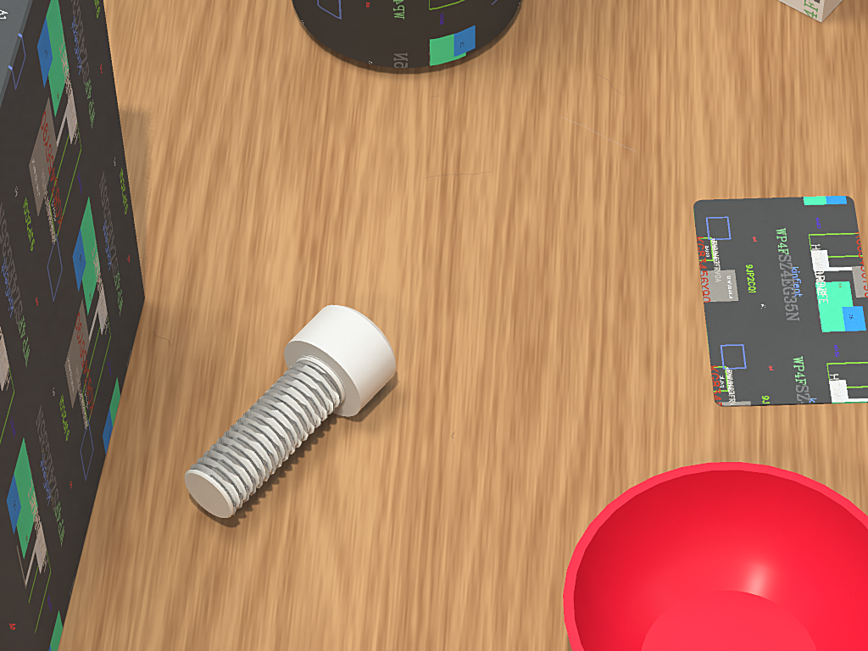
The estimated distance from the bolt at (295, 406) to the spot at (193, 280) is 8.1 cm.
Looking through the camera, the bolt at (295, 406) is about 91.3 cm away.
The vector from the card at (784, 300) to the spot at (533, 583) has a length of 13.8 cm.
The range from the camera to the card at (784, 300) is 96.4 cm.
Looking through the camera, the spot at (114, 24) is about 104.5 cm away.
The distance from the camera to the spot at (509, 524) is 91.2 cm.
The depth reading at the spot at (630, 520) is 87.7 cm.
